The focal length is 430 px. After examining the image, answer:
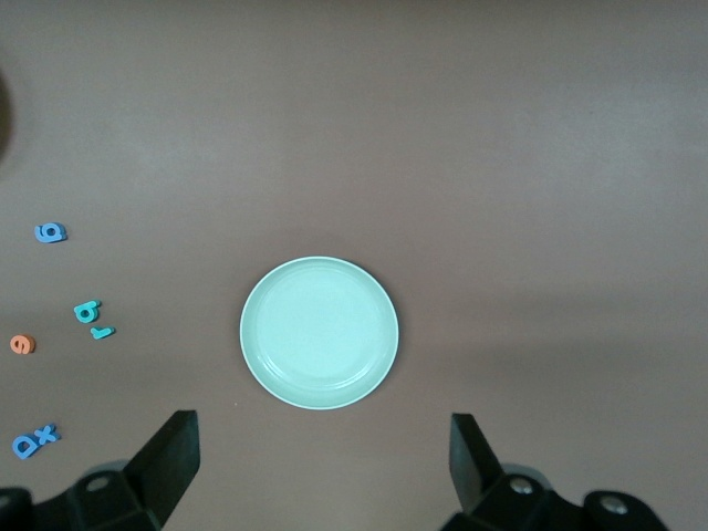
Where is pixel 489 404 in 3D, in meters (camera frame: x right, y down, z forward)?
(0.177, 0.183, 0.568)

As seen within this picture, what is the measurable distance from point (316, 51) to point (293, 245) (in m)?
0.24

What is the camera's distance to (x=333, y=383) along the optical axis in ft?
1.84

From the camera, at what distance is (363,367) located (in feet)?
1.82

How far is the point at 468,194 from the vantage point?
0.53 m

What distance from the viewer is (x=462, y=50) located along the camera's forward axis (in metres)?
0.51

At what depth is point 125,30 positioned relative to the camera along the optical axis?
51.2 centimetres

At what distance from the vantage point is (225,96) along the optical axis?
1.709ft

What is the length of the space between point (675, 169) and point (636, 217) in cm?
7.2

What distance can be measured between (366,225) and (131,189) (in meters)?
0.30

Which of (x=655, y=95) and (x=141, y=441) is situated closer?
(x=655, y=95)

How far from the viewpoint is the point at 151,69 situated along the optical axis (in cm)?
51.8

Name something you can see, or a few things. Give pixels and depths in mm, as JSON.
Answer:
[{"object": "green plate", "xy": [319, 333], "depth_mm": 555}]

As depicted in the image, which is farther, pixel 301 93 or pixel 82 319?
pixel 82 319

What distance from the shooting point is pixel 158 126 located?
1.729ft

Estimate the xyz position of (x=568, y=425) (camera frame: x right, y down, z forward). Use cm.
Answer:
(28.3, 21.2, 57.0)

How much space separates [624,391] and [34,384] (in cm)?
79.3
